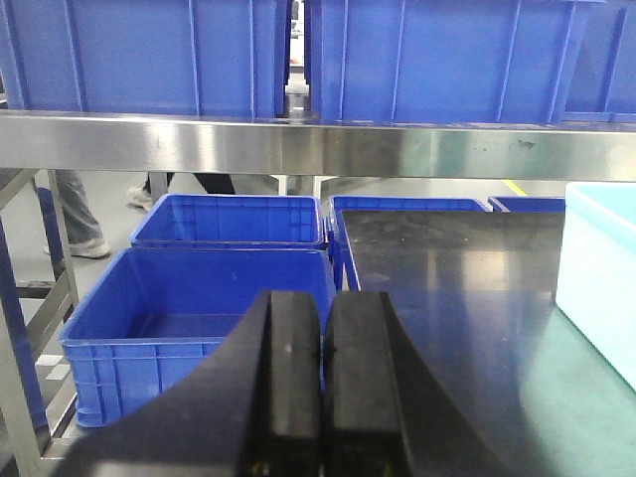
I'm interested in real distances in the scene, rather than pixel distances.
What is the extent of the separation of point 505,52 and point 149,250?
2.313 feet

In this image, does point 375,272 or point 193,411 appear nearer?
point 193,411

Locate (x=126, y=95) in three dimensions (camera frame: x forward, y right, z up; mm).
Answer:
(584, -213, 143)

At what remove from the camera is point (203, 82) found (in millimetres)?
584

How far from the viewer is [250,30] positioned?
22.14 inches

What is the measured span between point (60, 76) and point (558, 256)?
0.58 metres

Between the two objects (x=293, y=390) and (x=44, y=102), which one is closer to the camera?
(x=293, y=390)

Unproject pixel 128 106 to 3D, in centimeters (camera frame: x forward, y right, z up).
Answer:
(58.9, -21.3, 13.1)

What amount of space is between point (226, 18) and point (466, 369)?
1.460 feet

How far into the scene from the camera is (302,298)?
4.60 inches

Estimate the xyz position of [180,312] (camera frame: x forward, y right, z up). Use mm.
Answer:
(993, -256, -194)

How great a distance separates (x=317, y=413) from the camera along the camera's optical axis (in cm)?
8.5

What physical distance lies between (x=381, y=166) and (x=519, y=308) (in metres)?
0.23

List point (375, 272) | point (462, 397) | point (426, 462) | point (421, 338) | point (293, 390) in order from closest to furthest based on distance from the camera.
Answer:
point (426, 462) < point (293, 390) < point (462, 397) < point (421, 338) < point (375, 272)

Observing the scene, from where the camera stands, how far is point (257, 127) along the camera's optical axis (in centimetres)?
55.7

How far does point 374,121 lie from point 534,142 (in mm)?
187

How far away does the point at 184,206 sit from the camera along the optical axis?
1.24 metres

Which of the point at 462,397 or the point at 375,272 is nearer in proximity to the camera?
the point at 462,397

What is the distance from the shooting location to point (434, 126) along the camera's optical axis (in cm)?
58.0

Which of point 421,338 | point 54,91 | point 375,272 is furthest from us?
point 54,91

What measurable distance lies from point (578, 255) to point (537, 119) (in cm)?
32.2

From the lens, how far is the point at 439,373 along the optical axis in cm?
33.5

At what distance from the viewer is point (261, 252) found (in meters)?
1.00
